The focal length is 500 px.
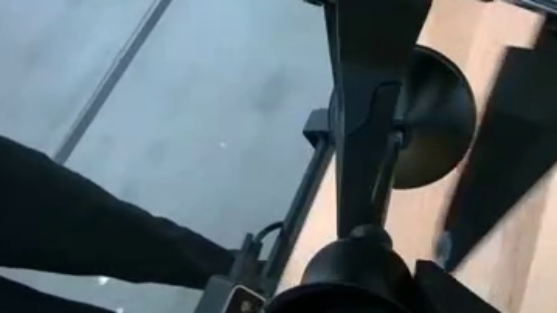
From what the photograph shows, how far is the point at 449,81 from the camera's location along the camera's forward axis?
0.147m

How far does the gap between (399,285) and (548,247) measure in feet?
0.940

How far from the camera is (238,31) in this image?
205.4 centimetres

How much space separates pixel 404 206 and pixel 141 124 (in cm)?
174.0

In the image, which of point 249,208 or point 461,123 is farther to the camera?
point 249,208

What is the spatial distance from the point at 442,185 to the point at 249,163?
128.2 centimetres

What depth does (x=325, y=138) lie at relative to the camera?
46.5 centimetres

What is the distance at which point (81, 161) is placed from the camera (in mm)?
2058

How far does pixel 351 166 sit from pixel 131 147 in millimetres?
1924

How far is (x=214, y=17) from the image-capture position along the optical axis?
2182 mm

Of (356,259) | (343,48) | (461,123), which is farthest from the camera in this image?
(461,123)

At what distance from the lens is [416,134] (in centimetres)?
15.2

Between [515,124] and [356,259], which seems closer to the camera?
[356,259]

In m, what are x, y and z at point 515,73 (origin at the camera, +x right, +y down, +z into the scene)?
(0.066, -0.023, 0.134)

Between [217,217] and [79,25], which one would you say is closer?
[217,217]

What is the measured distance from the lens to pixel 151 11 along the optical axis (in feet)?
7.957

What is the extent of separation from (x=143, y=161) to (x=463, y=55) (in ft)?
5.228

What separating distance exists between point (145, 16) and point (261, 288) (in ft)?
7.334

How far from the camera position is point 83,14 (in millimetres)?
2683

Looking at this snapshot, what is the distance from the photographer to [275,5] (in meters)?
2.043

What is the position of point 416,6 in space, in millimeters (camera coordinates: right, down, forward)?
(31, -33, 110)

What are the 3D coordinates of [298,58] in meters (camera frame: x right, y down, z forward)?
(0.077, -0.345, 1.812)

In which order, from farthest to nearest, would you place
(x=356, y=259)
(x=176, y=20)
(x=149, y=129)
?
(x=176, y=20) > (x=149, y=129) > (x=356, y=259)
